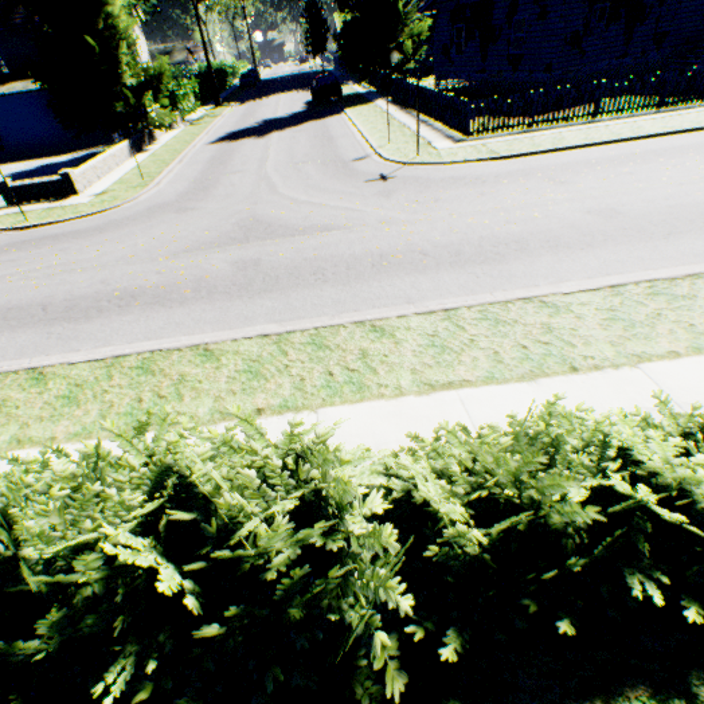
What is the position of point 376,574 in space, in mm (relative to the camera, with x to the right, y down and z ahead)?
(157, 1439, 2709)

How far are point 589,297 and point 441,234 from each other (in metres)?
3.85

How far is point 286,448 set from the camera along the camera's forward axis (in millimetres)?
3582

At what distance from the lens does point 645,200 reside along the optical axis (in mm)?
10295

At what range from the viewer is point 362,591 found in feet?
9.39

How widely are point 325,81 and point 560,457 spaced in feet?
118

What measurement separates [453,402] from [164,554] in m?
3.56

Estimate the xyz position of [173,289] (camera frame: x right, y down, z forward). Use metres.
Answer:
(-3.75, -1.29, 8.94)

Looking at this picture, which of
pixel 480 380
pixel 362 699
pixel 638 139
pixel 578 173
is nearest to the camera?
pixel 362 699

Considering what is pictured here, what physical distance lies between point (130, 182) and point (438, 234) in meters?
14.2

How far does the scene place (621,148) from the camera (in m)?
14.2

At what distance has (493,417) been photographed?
5.00 meters

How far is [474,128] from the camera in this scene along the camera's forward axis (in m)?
19.1

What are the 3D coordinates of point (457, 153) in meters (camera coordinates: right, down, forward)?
(3.60, -6.80, 15.44)

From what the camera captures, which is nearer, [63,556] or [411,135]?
[63,556]

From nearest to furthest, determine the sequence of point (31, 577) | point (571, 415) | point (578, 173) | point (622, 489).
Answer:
point (31, 577)
point (622, 489)
point (571, 415)
point (578, 173)

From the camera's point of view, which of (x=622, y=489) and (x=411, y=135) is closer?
(x=622, y=489)

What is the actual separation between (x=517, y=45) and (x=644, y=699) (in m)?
39.5

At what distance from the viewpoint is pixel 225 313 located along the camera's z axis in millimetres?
7879

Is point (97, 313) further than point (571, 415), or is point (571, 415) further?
point (97, 313)

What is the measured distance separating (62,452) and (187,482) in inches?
60.6

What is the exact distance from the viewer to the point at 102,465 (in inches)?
125

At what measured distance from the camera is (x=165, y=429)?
380 cm
